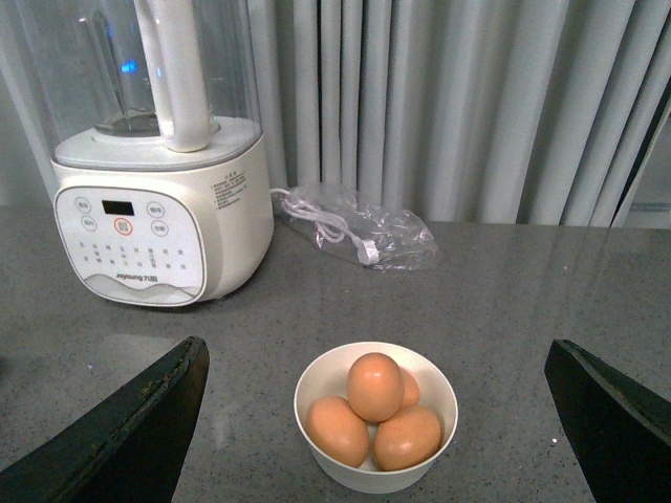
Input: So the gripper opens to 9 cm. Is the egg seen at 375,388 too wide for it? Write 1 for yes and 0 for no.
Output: 0
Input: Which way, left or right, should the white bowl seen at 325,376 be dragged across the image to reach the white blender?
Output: left
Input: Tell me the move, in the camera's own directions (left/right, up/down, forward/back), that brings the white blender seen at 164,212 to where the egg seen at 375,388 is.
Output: 18.4 cm right, 12.9 cm down, 10.0 cm back
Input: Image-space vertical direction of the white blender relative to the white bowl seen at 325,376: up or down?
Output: up
